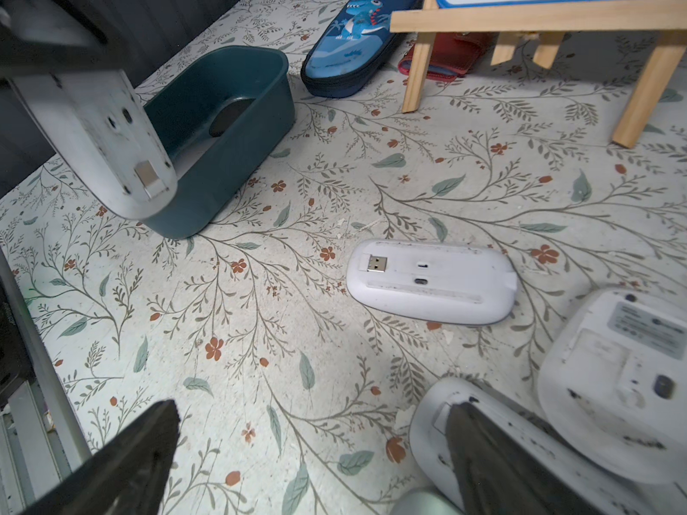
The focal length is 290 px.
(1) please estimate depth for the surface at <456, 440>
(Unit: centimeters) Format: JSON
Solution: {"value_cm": 10.3}
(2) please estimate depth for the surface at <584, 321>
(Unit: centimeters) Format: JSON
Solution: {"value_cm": 17.6}
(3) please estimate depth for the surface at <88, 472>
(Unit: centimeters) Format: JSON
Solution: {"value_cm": 5.7}
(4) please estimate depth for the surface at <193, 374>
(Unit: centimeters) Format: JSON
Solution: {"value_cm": 22.6}
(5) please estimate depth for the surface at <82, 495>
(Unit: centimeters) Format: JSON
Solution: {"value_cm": 5.3}
